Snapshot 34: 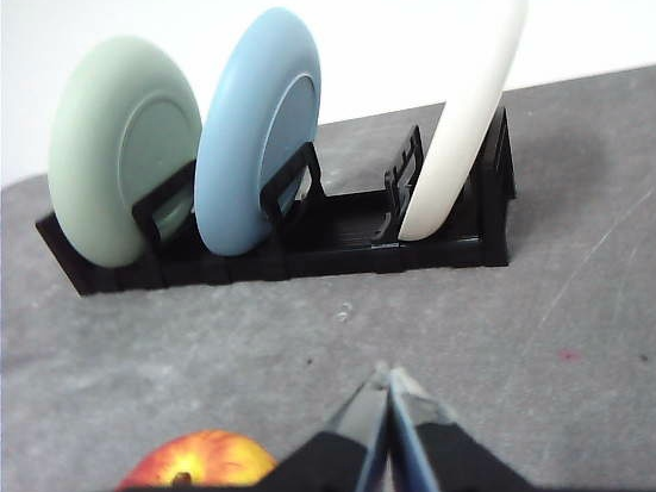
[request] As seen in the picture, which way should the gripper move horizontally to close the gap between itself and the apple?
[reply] Left
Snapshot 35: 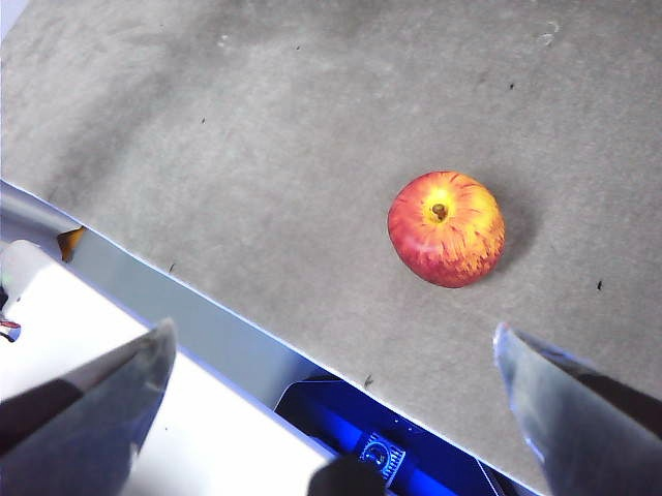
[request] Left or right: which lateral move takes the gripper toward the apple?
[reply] Right
